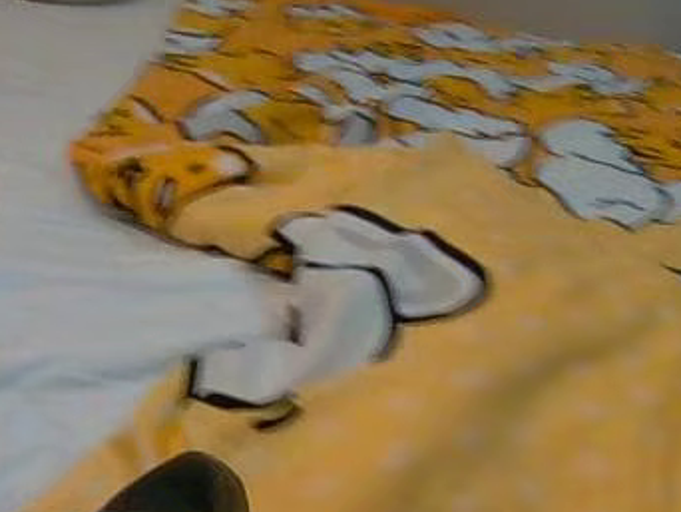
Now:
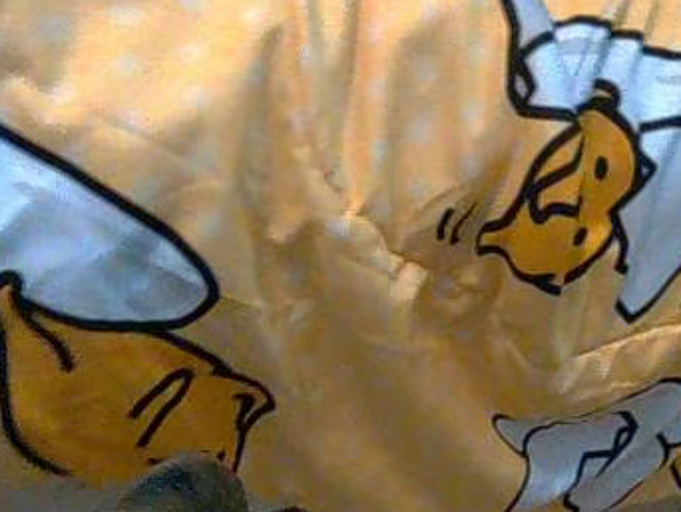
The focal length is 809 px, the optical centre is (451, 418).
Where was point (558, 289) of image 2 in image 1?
out of view
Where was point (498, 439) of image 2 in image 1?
out of view
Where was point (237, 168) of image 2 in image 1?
out of view
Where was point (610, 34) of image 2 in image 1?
out of view
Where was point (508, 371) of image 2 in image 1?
out of view
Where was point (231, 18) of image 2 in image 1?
out of view
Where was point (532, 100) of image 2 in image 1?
out of view
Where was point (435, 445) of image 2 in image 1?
out of view
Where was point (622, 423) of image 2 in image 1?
out of view
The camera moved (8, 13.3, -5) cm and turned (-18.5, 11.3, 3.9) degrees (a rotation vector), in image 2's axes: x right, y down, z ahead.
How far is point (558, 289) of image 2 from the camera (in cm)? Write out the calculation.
In image 1: out of view, so can't triangulate
Depth by eye ~ 43.2 cm
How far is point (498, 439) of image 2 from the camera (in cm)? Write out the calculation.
In image 1: out of view, so can't triangulate
Depth by eye ~ 52.8 cm
